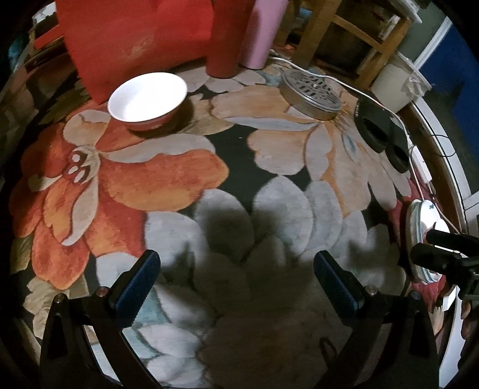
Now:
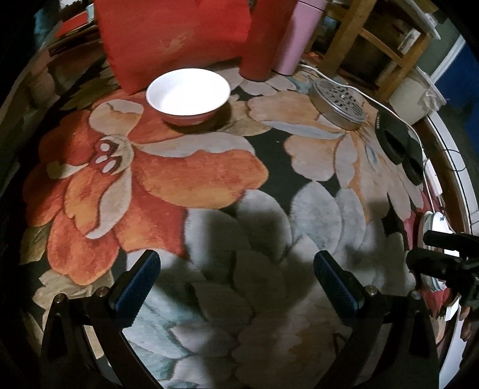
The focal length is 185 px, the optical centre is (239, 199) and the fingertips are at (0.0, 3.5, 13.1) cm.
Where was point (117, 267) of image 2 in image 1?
[89, 271]
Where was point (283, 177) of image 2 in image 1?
[245, 174]
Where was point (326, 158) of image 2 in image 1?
[295, 151]
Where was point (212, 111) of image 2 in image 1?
[168, 113]
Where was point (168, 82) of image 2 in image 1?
[129, 89]
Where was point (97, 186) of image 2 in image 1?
[70, 196]
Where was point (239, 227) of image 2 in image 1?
[198, 228]
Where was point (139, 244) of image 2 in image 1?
[106, 249]
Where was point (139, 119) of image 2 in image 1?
[106, 128]
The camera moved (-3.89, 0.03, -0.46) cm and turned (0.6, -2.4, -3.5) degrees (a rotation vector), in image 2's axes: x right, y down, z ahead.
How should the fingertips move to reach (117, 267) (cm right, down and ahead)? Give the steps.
Same point in image 1: (89, 271)
Lens distortion: too large to triangulate
Depth ≈ 15.7 cm
Right of the camera ≈ -13.0 cm
Down from the camera ≈ 7.3 cm
From the fingertips = (right, down, depth) - fingertips = (-13.0, 7.3, 15.7) - (0.0, 3.5, 13.1) = (-13.0, 3.8, 2.6) cm
Would closing now pinch that exact spot? no
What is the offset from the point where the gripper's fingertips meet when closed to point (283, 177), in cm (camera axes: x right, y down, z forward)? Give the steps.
Same point in image 1: (245, 174)
Lens distortion: small
Without the rotation = (245, 174) rotated by (-0.6, 2.4, 3.5) degrees = (254, 177)
Disparity in x = 254 - 283 = -29 px
Pixels from centre = 254 - 239 = 15 px
Depth = (focal length * move right - pixels from centre * move ahead) / disparity = (185 * (-3.89) - 15 * (-0.46)) / (-29) = (-719.65 - (-6.9)) / (-29) = -712.75 / (-29) = 24.6 cm
Right of the camera ≈ 6.0 cm
Down from the camera ≈ -3.0 cm
From the fingertips = (right, down, depth) - fingertips = (6.0, -3.0, 24.6) - (0.0, 3.5, 13.1) = (6.0, -6.5, 11.5) cm
Would closing now pinch that exact spot? no
